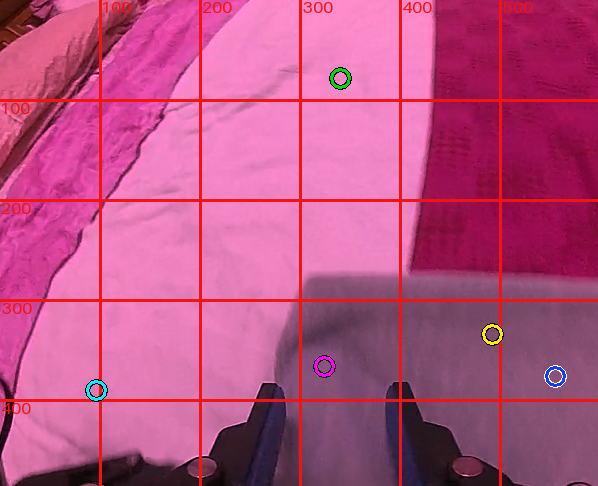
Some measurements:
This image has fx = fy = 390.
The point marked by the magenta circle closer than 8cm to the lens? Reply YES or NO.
NO.
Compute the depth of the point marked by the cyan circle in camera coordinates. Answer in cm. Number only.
20.4
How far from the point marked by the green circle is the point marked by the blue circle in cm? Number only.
25.7
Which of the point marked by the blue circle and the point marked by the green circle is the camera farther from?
point marked by the green circle
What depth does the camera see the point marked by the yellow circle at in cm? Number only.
11.8
